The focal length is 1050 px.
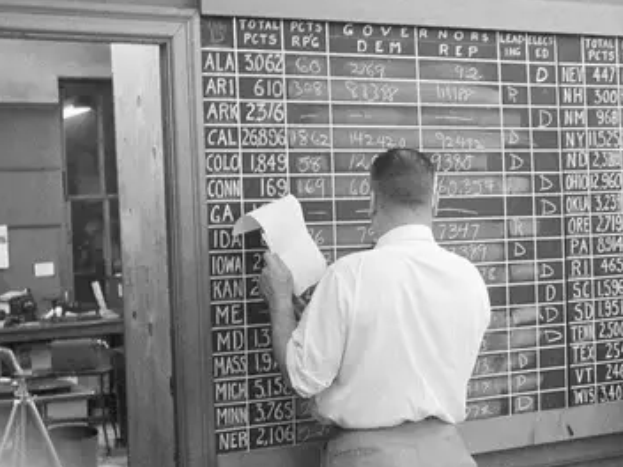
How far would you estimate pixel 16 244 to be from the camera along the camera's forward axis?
40.1ft

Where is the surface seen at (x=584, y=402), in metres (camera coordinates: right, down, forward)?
(1.02, 0.63, 3.89)

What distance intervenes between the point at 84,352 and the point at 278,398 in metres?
5.32

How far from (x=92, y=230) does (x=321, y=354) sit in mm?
9881

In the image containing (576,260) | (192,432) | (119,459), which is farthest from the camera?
(119,459)

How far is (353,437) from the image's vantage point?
9.77ft

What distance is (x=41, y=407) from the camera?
8130 mm

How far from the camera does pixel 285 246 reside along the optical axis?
3.15 metres

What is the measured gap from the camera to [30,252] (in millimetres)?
12269

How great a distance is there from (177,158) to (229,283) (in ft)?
1.38

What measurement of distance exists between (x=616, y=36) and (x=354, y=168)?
1.23 meters

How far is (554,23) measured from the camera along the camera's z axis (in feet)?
12.4

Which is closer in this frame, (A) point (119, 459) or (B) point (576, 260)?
(B) point (576, 260)

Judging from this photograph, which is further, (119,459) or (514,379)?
(119,459)

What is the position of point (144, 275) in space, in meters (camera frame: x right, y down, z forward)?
(-0.57, 0.14, 3.68)

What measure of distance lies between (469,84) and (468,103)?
0.23 feet

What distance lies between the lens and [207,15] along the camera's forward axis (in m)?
3.27

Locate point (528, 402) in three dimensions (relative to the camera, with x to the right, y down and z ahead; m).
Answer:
(0.78, 0.61, 3.78)

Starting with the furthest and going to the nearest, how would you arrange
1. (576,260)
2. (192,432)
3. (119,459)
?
(119,459), (576,260), (192,432)

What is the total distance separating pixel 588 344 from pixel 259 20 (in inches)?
67.2

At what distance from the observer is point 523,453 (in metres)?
3.81

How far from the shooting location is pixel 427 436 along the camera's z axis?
2.99 meters

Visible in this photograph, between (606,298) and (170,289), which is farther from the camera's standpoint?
(606,298)
